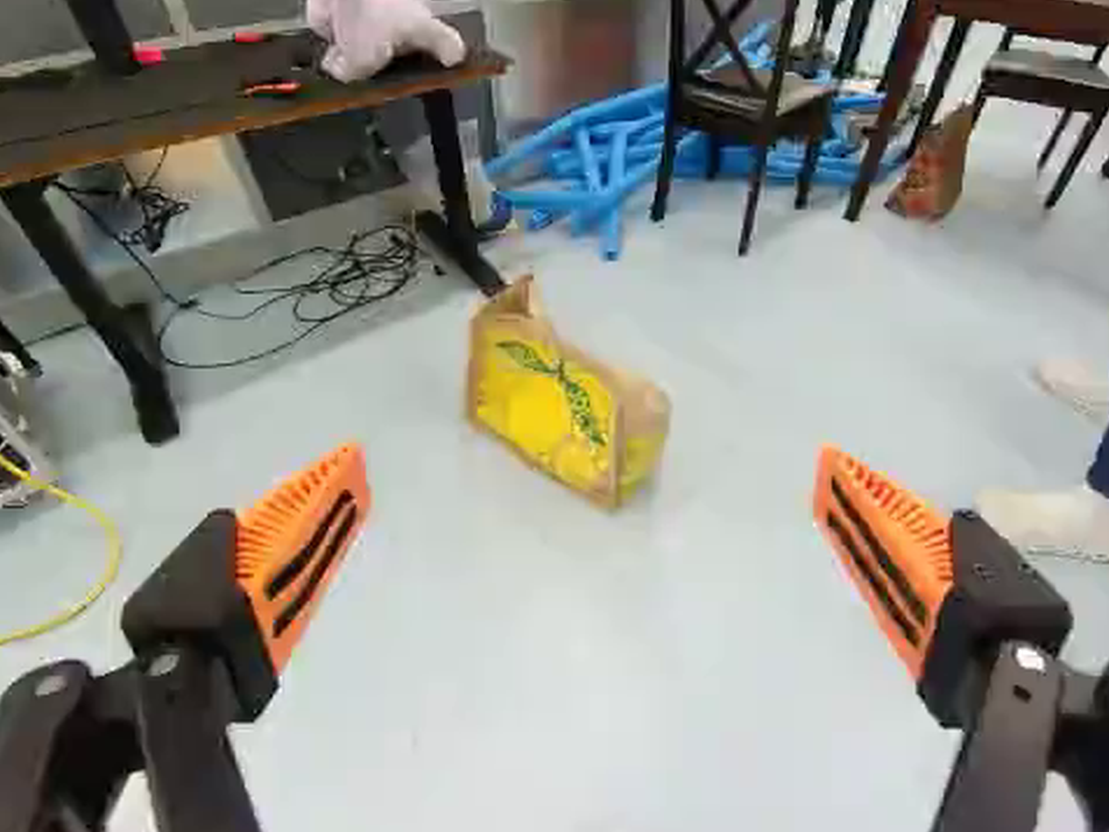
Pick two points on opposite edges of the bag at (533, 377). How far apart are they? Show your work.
Real size ≈ 46.2 cm
Edges: (472, 325), (647, 475)
Size in pixels = √((647 - 472)² + (475 - 325)²) = 230 px
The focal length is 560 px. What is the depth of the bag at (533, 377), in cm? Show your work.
Depth = focal length · real size / size in pixels = 560 · 46.2 / 230 = 112.5 cm
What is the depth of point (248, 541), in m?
0.12
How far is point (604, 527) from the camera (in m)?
1.10
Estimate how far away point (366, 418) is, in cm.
131.9
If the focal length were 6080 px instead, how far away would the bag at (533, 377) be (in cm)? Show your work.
Depth = focal length · real size / size in pixels = 6080 · 46.2 / 230 = 1221.3 cm
